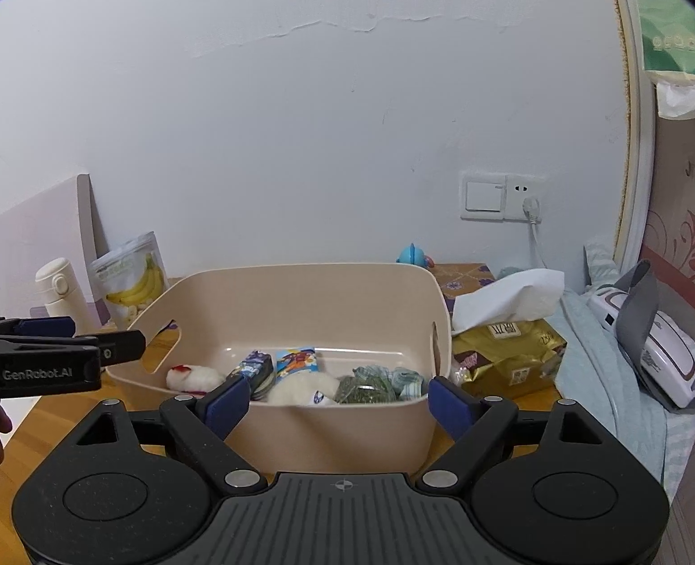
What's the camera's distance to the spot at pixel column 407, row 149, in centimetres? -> 53.4 cm
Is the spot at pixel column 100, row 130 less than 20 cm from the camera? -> no
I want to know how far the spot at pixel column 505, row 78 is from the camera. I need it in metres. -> 0.455 m
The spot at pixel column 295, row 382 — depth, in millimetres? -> 291 mm
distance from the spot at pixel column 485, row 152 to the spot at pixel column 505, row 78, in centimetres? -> 14.7 cm
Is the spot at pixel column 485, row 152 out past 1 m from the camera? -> no
